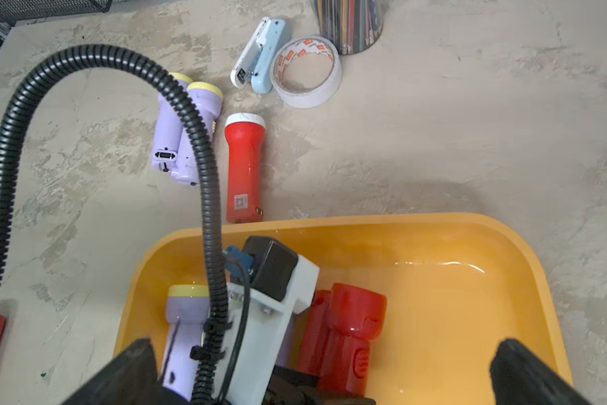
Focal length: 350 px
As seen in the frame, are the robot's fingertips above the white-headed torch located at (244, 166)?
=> No.
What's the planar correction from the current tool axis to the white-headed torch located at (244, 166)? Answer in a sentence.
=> To center the white-headed torch located at (244, 166) on the tool axis, the gripper moves 9.6 centimetres left and 8.9 centimetres down.
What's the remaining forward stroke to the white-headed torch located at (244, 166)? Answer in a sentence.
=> The along-axis distance from the fingertips to the white-headed torch located at (244, 166) works out to 29.2 centimetres.
